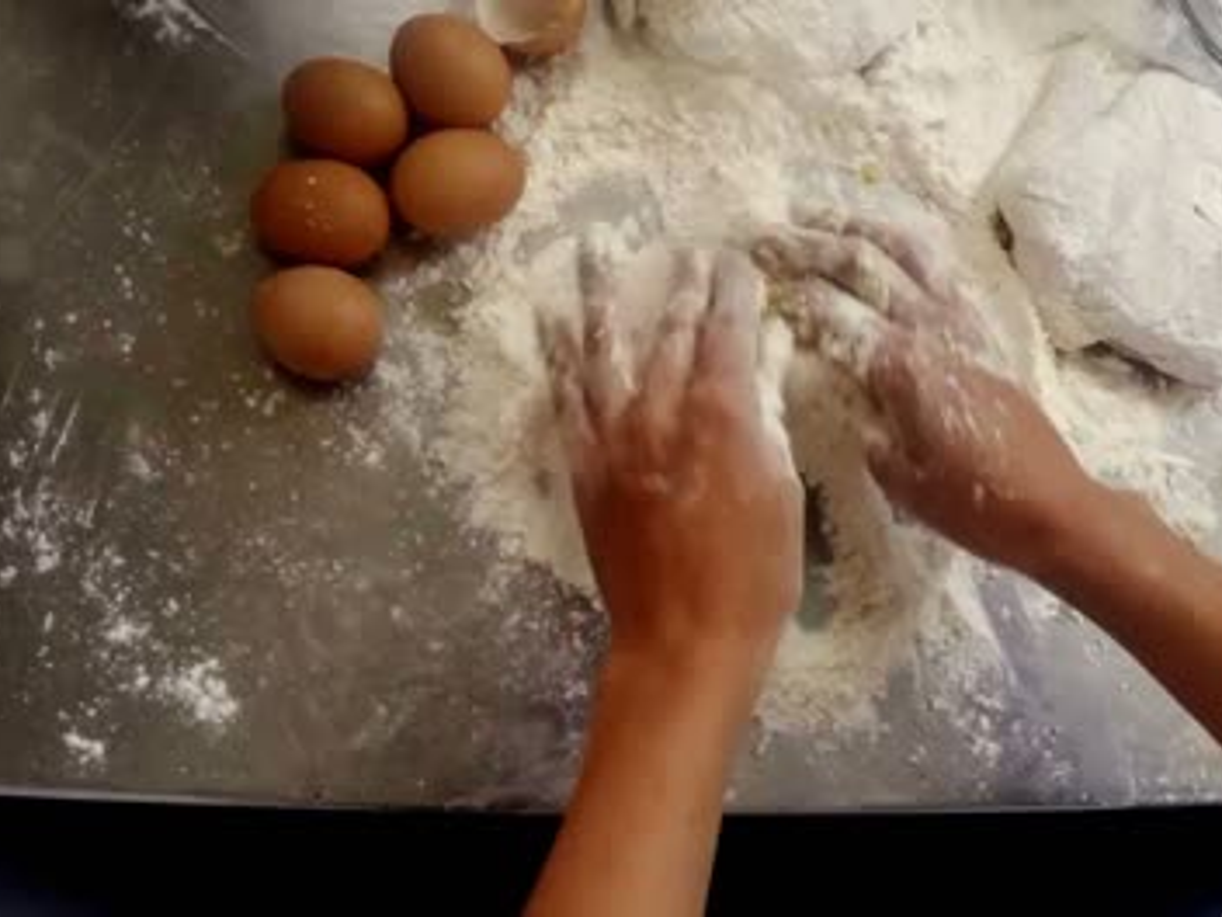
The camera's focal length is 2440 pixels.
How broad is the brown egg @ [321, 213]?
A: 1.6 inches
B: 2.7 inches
A
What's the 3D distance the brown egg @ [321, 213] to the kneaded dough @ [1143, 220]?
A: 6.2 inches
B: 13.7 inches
B
